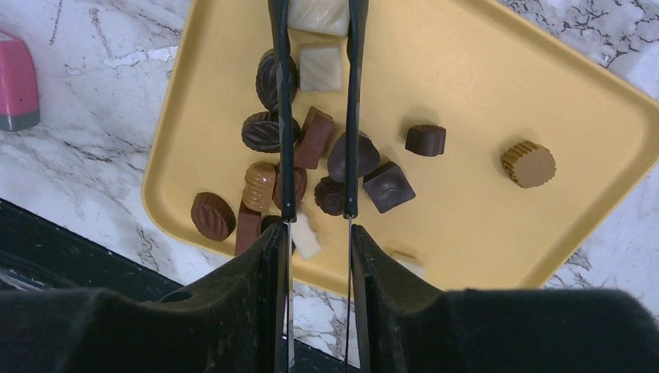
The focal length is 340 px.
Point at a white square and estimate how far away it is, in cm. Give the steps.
Location: (321, 60)
Edge pixels: (320, 43), (320, 90)
Size in pixels = 90 - 43 = 47 px
True size ~ 2.5 cm
Distance from the camera = focal length * true size / size in pixels = 340 * 2.5 / 47 = 18.1 cm
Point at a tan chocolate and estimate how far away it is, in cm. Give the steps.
Location: (527, 159)
Edge pixels: (516, 144), (543, 184)
Size in pixels = sqrt((543 - 516)**2 + (184 - 144)**2) = 48 px
True size ~ 3.1 cm
Distance from the camera = focal length * true size / size in pixels = 340 * 3.1 / 48 = 22.0 cm
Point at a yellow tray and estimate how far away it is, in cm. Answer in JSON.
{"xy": [468, 70], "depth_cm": 20.6}
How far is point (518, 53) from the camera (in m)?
0.203
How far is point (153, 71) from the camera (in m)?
0.203
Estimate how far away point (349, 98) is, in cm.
15.9
